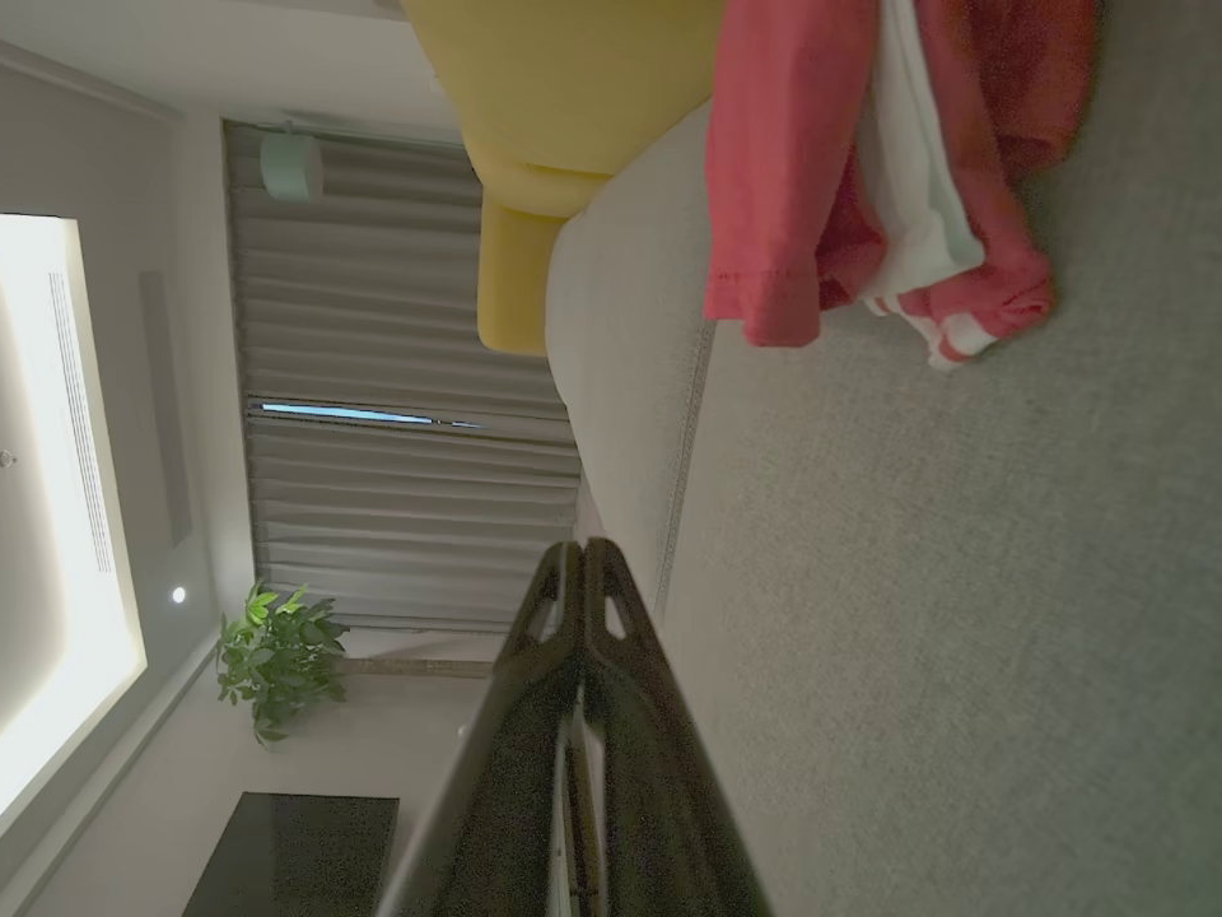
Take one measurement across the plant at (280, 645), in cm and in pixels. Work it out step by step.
Physical size: about 79.0 cm
Endpoints: (277, 741), (282, 594)
Size in pixels = sqrt((282 - 277)^2 + (741 - 594)^2) = 147 px
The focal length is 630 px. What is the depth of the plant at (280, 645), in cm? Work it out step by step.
Depth = focal length * physical size / size in pixels = 630 * 79.0 / 147 = 338.6 cm
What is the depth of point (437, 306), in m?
3.555
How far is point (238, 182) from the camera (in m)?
3.260
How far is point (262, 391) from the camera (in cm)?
366.7
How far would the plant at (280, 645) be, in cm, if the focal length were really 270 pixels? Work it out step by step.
Depth = focal length * physical size / size in pixels = 270 * 79.0 / 147 = 145.1 cm
